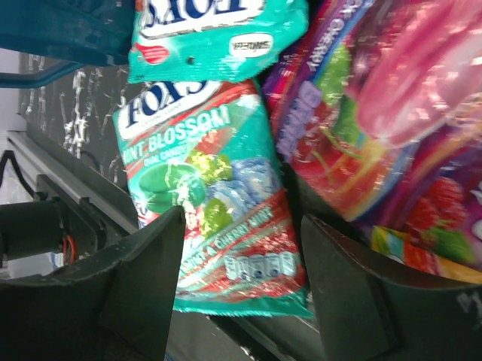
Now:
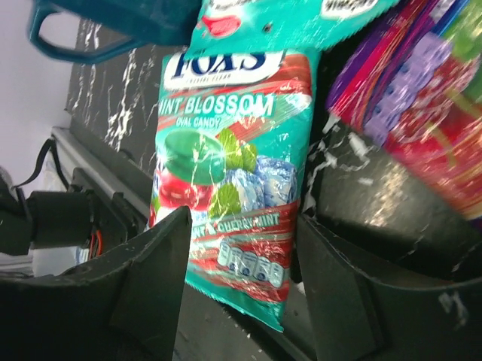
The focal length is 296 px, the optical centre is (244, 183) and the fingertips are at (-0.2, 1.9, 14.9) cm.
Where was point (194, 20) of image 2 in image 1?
[129, 44]
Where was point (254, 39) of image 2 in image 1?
[182, 68]
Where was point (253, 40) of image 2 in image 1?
[182, 69]
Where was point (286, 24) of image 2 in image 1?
[205, 58]
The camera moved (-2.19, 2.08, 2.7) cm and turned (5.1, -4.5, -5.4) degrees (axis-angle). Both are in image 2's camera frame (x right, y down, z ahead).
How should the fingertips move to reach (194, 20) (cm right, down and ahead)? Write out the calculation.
Same point in image 1: (129, 44)
Lens distortion: small
Corrected for the turn = (129, 44) rotated by (-5.1, 4.5, 5.4) degrees = (170, 69)
Parallax in y = 69 − 20 = 49 px
Pixels from centre = 69 − 183 = -114 px
Depth = (focal length × move down − pixels from centre × move ahead) ÷ parallax = (296 × 2.08 − (-114) × 2.7) ÷ 49 = (615.68 − (-307.8)) ÷ 49 = 923.48 ÷ 49 = 18.8 cm
Right of the camera = (x − centre x) × depth ÷ focal length = (194 − 244) × 18.8 ÷ 296 = -3.2 cm
Down from the camera = (y − centre y) × depth ÷ focal length = (20 − 183) × 18.8 ÷ 296 = -10.4 cm
Offset = (right, down, depth) − fingertips = (-3.2, -10.4, 18.8) − (-0.2, 1.9, 14.9) = (-3.0, -12.3, 3.9) cm
If I closed now, would that point be between the fingertips? no
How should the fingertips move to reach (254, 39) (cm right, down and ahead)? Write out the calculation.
Same point in image 1: (182, 68)
Lens distortion: small
Corrected for the turn = (182, 68) rotated by (-5.1, 4.5, 5.4) degrees = (217, 95)
Parallax in y = 95 − 39 = 56 px
Pixels from centre = 95 − 183 = -88 px
Depth = (focal length × move down − pixels from centre × move ahead) ÷ parallax = (296 × 2.08 − (-88) × 2.7) ÷ 56 = (615.68 − (-237.6)) ÷ 56 = 853.28 ÷ 56 = 15.2 cm
Right of the camera = (x − centre x) × depth ÷ focal length = (254 − 244) × 15.2 ÷ 296 = 0.5 cm
Down from the camera = (y − centre y) × depth ÷ focal length = (39 − 183) × 15.2 ÷ 296 = -7.4 cm
Offset = (right, down, depth) − fingertips = (0.5, -7.4, 15.2) − (-0.2, 1.9, 14.9) = (0.7, -9.3, 0.3) cm
If I closed now, would that point be between the fingertips? no
